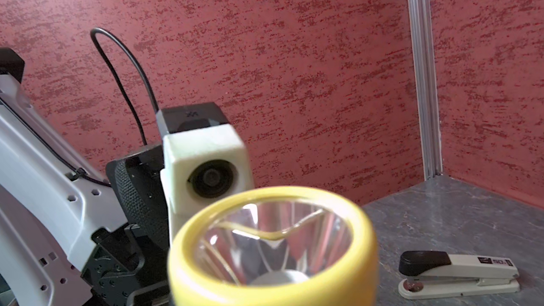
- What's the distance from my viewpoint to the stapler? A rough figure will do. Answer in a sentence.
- The distance between the lens and the stapler is 40 cm.
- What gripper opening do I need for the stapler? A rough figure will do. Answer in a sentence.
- The real width of the stapler is roughly 5 cm.
